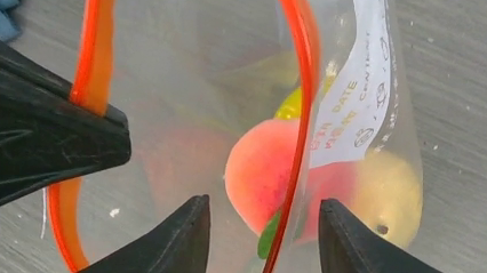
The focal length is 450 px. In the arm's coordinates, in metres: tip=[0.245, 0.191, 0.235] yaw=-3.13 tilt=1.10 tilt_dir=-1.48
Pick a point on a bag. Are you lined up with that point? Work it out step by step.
Bag: pixel (238, 5)
Spot straight below the gripper: (309, 233)
Gap right in the picture ≈ -0.060 m
Gap up in the picture ≈ 0.204 m
Picture right, in the arm's axes = (cos(yaw), sin(yaw)) = (cos(-3.13), sin(-3.13)) = (-1.000, -0.012)
Picture up, in the arm's axes = (-sin(yaw), cos(yaw)) = (0.012, -1.000)
Move = gap right · picture right + gap up · picture up = -0.060 · (-1.000, -0.012) + 0.204 · (0.012, -1.000) = (0.062, -0.203) m
Goal = tip + move = (0.245, 0.191) + (0.062, -0.203) = (0.307, -0.012) m
Length of the move = √(0.062² + (-0.203)²) = 0.212 m
Lined up (within 0.02 m)? 0.212 ≥ 0.02, so no
